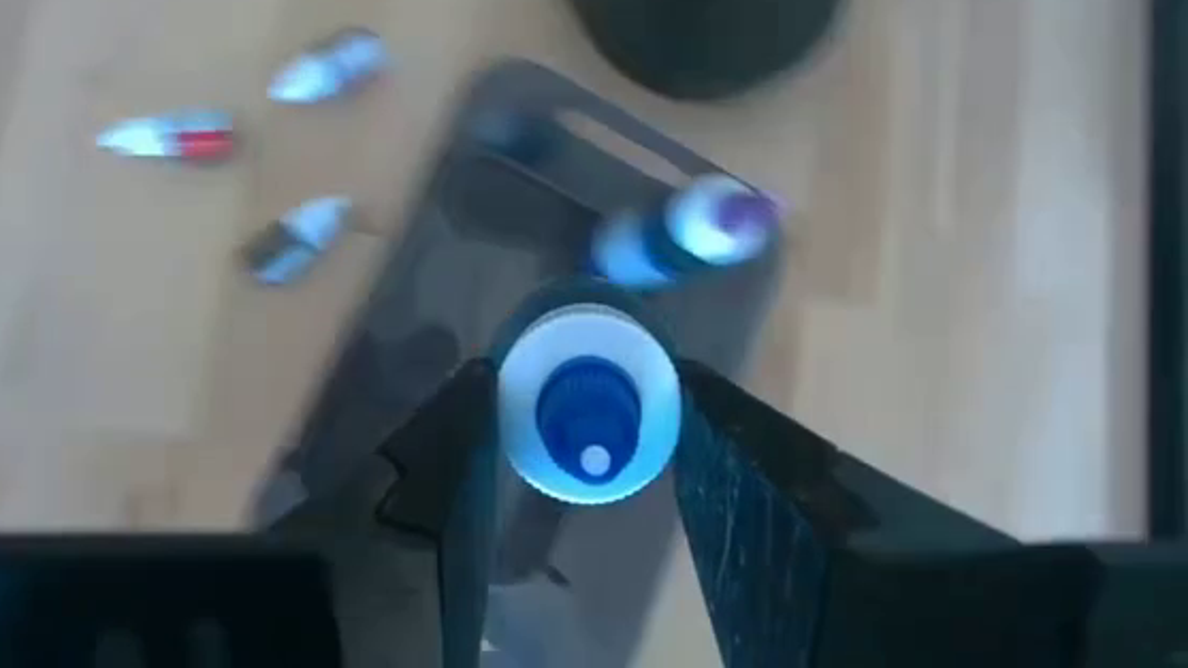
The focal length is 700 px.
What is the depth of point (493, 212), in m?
0.321
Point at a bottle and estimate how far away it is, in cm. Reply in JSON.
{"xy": [711, 229], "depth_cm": 23.7}
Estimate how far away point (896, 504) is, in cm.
6.1
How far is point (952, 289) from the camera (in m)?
0.382
